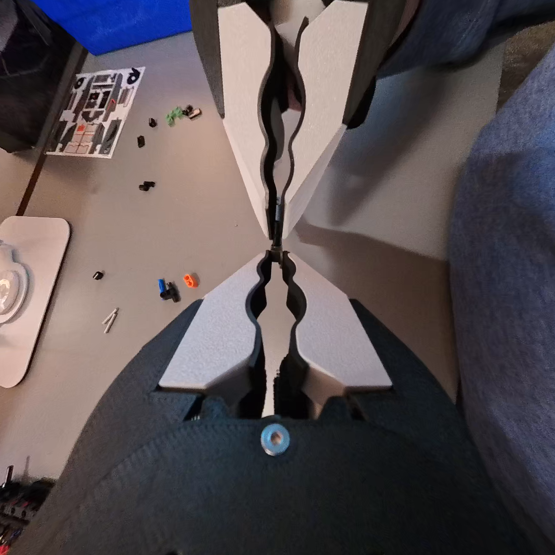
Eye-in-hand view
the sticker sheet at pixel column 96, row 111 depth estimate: 35.8 cm
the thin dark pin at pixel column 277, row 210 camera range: 13.8 cm
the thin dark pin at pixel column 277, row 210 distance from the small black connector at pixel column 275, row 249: 2.4 cm
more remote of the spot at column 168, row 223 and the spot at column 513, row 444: the spot at column 168, row 223
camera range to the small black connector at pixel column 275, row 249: 14.4 cm
